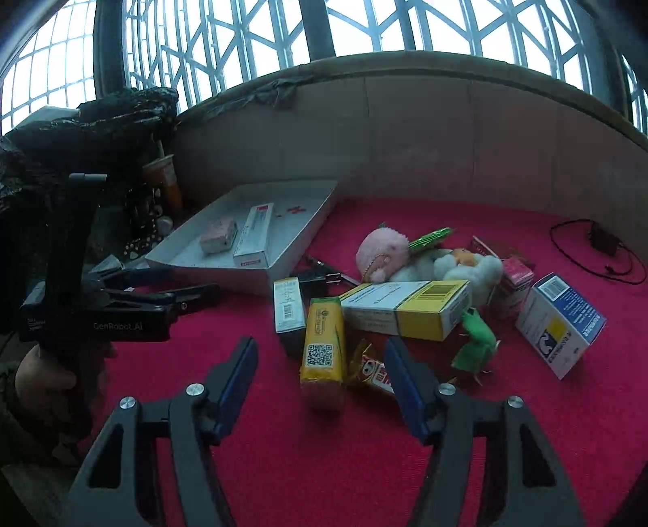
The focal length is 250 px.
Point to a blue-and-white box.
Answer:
(563, 324)

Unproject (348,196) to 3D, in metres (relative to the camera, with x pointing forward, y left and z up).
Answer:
(0.503, -0.058, 0.163)

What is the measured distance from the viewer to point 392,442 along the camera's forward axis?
0.139 meters

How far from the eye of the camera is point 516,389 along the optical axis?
14.0 centimetres

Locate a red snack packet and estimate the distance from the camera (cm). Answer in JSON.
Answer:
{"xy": [375, 373], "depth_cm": 16.4}

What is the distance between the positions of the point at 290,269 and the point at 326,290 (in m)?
0.063

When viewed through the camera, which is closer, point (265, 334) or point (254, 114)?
point (265, 334)

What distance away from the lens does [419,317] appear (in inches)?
5.83

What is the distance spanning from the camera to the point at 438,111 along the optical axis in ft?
1.114

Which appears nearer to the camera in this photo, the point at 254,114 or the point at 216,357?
the point at 216,357

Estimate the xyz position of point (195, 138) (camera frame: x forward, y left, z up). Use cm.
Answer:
(51.8, 32.6, 35.5)

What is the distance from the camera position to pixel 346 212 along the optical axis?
1.462 feet

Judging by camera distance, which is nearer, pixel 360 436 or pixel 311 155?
pixel 360 436

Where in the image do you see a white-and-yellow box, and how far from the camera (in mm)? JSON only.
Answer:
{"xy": [405, 308], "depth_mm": 157}

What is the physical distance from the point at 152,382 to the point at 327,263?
25.7 cm

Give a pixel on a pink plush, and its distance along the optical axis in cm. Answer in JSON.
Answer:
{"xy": [381, 251], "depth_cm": 23.6}

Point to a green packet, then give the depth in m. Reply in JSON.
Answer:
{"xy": [476, 337], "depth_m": 0.139}

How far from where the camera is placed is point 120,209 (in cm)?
44.5

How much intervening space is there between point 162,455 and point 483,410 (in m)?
0.227

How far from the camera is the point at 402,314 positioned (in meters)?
0.158

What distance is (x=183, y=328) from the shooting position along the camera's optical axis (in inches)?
10.26

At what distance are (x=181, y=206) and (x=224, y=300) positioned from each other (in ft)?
1.354

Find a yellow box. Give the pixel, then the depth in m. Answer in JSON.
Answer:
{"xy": [322, 353], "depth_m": 0.154}
